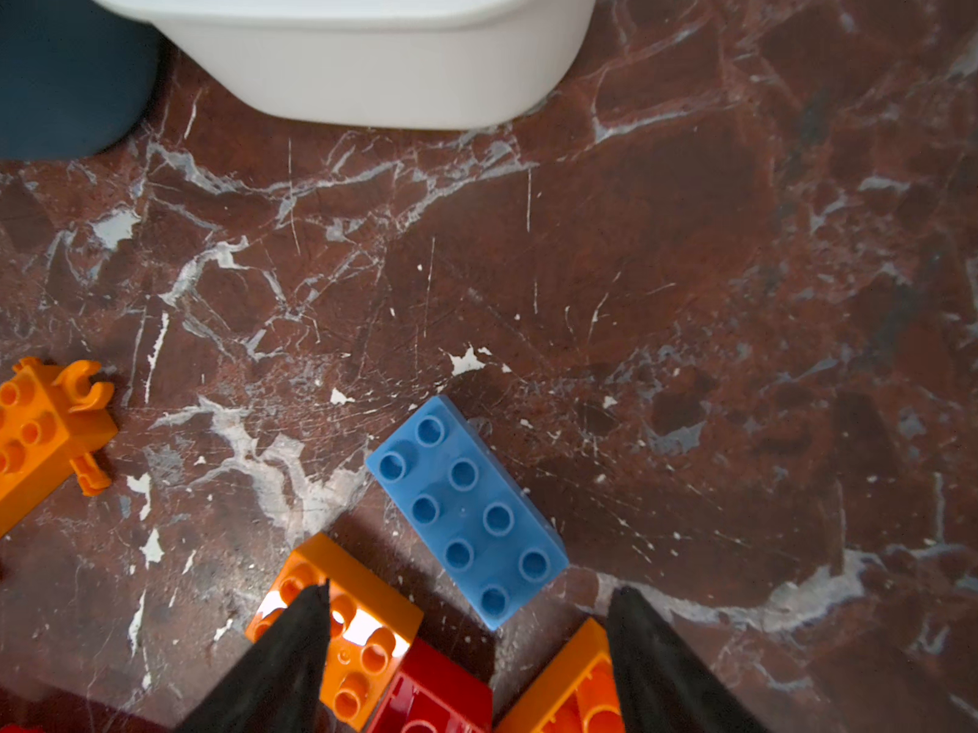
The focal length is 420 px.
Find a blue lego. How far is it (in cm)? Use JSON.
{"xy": [484, 530], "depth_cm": 12.6}
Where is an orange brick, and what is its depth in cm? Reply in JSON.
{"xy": [569, 700], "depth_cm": 12.3}
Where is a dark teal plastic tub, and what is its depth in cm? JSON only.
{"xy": [23, 80], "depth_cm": 13.1}
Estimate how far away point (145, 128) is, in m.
0.174
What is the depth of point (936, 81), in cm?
13.6
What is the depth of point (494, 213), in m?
0.153
